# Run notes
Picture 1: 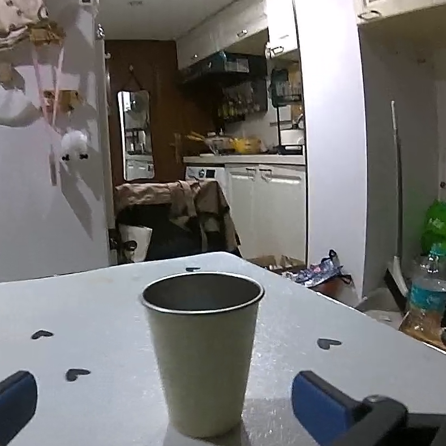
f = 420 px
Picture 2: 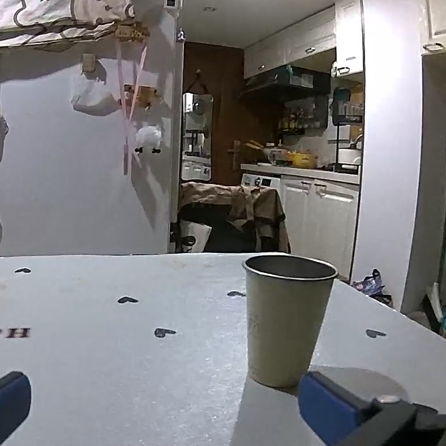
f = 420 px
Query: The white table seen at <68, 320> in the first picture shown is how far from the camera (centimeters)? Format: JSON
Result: {"result_cm": 52}
